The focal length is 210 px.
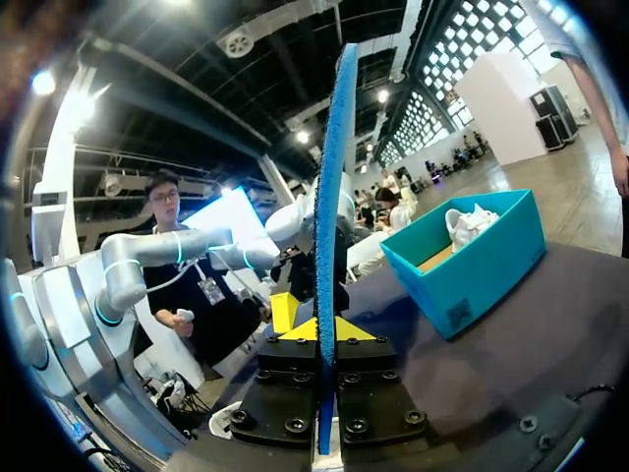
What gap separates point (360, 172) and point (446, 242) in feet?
23.491

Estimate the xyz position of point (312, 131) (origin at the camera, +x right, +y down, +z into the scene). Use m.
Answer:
(-0.574, -3.882, 6.523)

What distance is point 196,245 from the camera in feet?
1.951

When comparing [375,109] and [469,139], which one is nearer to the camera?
[469,139]

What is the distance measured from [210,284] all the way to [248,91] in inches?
209.25

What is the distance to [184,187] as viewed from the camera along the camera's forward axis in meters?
5.172

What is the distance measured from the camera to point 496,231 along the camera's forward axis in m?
0.254

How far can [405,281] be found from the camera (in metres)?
0.460

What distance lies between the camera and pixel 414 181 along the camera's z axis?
6911 millimetres

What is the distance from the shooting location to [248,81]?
3646 millimetres

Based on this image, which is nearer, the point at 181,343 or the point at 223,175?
the point at 181,343

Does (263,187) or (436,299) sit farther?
(263,187)

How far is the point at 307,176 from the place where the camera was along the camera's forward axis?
25.272 ft

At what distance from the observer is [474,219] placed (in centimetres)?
40.3

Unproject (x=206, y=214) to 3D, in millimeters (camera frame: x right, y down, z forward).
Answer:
(-1196, -265, 1776)

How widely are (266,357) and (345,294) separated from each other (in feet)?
0.781

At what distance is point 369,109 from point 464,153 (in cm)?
389.7
